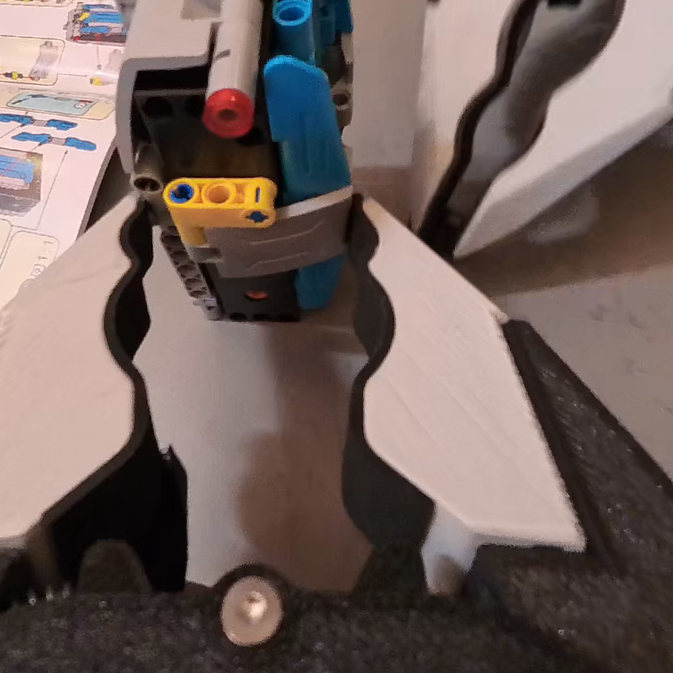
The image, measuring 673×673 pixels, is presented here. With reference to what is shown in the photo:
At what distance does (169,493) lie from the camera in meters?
0.167

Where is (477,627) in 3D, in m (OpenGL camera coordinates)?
(0.012, -0.025, -0.058)

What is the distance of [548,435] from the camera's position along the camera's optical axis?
0.081 m

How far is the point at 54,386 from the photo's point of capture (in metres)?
0.076

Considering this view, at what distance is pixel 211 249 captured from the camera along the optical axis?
0.411 feet

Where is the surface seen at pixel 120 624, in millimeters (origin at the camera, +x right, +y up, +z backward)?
(-21, -26, -53)

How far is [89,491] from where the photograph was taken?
0.215 ft

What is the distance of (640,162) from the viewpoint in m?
0.207

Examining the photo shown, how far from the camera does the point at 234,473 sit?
17.0 cm

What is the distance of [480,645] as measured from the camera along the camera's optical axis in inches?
2.23

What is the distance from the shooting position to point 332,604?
0.057 metres
